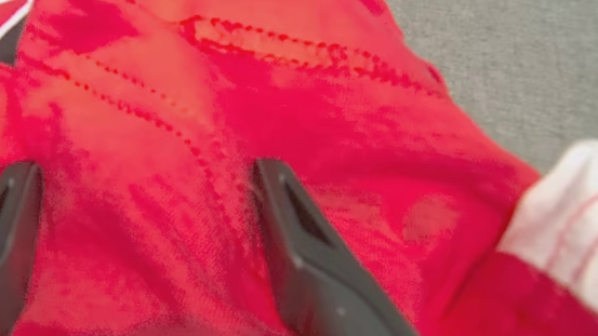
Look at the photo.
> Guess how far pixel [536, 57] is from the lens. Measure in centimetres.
roughly 23.1 centimetres
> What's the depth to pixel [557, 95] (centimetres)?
roughly 22.3 centimetres
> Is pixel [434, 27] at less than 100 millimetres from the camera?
nope
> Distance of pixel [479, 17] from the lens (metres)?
roughly 0.237 metres
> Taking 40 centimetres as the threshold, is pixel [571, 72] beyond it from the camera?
nope
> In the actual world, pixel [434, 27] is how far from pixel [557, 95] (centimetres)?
roughly 5.0 centimetres
